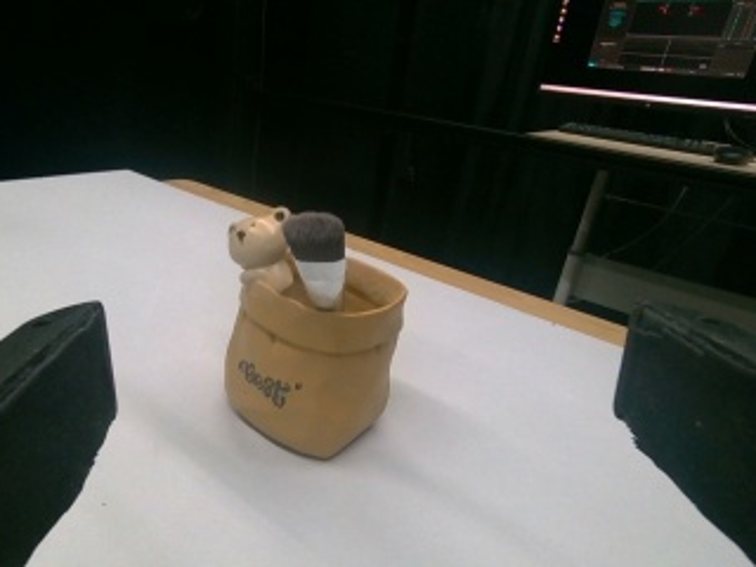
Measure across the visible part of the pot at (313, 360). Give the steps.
Actual size ≈ 7.7 cm
Edges: (231, 339), (389, 367)
Size in pixels = √((389 - 231)² + (367 - 339)²) = 160 px
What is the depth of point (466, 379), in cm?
32.4
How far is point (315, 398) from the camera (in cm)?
22.4
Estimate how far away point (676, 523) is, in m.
0.23
